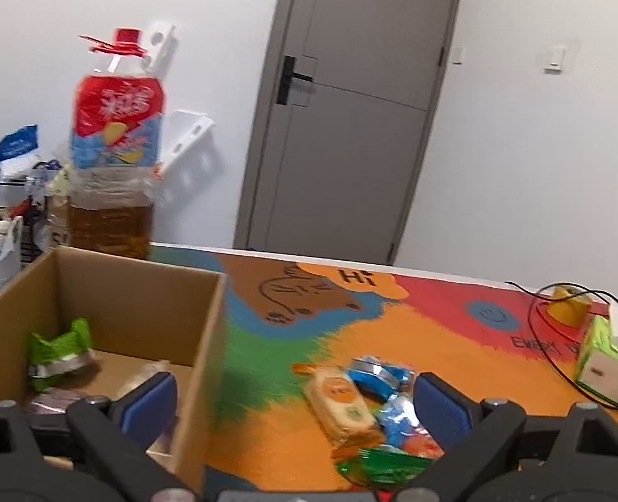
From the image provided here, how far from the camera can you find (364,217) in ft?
7.050

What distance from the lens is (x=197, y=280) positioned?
31.5 cm

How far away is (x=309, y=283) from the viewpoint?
0.565 m

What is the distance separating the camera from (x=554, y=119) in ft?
3.766

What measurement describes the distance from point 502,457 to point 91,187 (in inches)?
18.11

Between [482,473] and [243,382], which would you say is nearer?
[482,473]

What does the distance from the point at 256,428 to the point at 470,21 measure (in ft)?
6.551

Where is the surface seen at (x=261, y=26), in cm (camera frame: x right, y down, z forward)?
(-20.8, -102.0, 168.9)

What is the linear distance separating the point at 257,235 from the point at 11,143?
1320 millimetres

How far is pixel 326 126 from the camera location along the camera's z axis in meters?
1.930

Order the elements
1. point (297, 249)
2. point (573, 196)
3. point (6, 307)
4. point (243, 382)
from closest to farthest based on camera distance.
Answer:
point (6, 307), point (243, 382), point (573, 196), point (297, 249)

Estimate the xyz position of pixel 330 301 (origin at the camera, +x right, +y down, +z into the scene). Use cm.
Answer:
(2.7, 6.4, 53.0)

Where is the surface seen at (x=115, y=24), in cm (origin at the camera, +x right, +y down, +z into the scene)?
(-86.3, -104.7, 154.6)

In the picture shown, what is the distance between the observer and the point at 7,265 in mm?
1418

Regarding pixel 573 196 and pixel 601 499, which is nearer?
pixel 601 499

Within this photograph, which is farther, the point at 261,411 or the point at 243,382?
the point at 243,382

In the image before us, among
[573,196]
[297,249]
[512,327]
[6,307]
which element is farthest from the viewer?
[297,249]

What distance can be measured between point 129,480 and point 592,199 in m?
1.267

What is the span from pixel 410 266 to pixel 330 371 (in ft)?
5.922

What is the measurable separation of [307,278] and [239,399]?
0.883 feet

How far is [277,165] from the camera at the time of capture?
196.2cm

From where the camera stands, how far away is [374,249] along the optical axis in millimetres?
2231

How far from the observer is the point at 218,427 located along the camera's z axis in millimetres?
296
